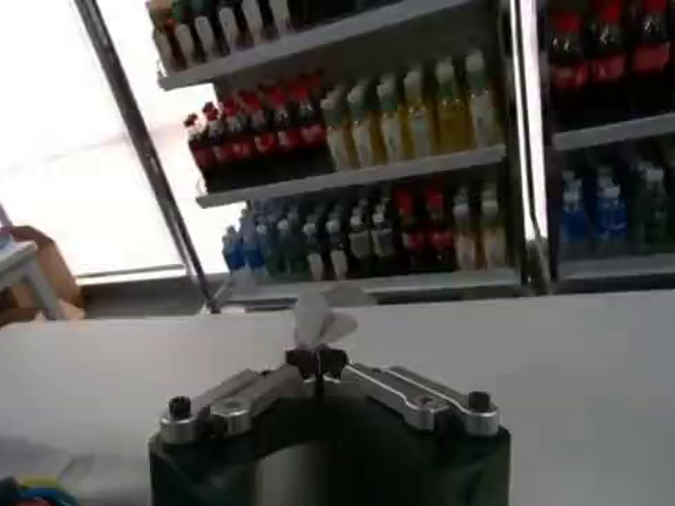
Would you say the spot at pixel (323, 195) or the spot at pixel (655, 327) is farther from the camera?
The spot at pixel (323, 195).
Would you say the spot at pixel (285, 26) or the spot at pixel (33, 226) is farther from the camera?
The spot at pixel (33, 226).
Would you say the spot at pixel (41, 79) or the spot at pixel (513, 274) is farther from the camera?
The spot at pixel (41, 79).
Work out how far the spot at pixel (76, 461) is from the camera's viewpoint. [m]
0.40 m.
